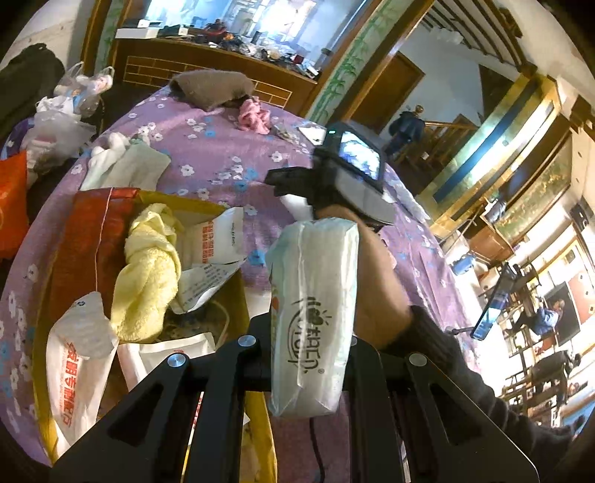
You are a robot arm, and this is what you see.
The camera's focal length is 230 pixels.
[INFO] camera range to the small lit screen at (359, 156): 22.9 centimetres
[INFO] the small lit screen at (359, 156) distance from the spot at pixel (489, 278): 376.9 centimetres
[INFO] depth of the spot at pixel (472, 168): 163.8 centimetres
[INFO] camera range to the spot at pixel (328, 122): 135.1 centimetres
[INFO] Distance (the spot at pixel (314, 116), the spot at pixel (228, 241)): 136.4 centimetres
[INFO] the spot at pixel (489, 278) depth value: 254.3 centimetres
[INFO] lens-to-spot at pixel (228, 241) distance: 22.2 centimetres
